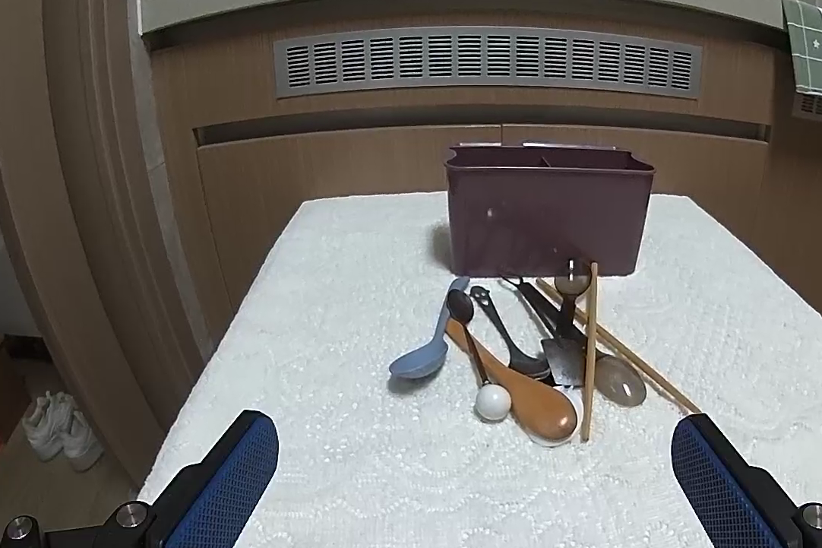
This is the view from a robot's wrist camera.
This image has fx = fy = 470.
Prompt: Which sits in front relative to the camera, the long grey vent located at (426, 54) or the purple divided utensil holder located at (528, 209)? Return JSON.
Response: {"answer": "purple divided utensil holder"}

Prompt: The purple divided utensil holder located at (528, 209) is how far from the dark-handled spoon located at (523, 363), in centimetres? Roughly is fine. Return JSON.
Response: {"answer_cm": 14}

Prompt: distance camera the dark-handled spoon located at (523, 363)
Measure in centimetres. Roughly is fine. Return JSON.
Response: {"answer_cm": 32}

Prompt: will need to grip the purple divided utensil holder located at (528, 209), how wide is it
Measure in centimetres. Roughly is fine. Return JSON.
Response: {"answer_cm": 18}

